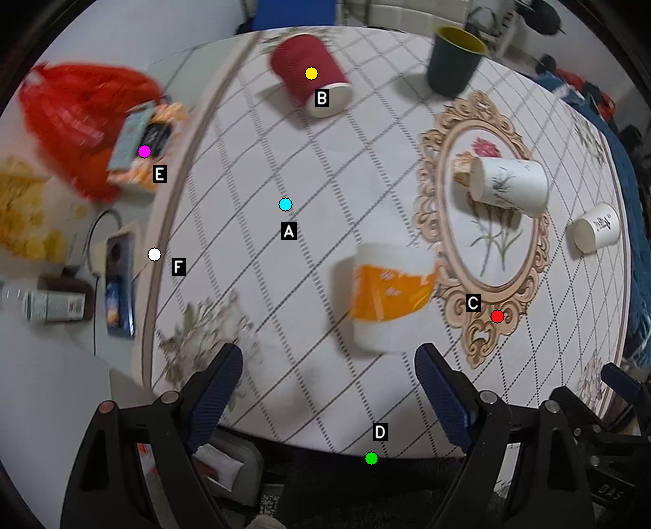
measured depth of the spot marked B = 0.23 meters
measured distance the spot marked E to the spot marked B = 0.26 meters
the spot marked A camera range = 0.29 meters
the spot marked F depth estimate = 0.30 meters
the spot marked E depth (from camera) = 0.26 meters
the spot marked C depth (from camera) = 0.26 meters
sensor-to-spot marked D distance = 0.28 meters
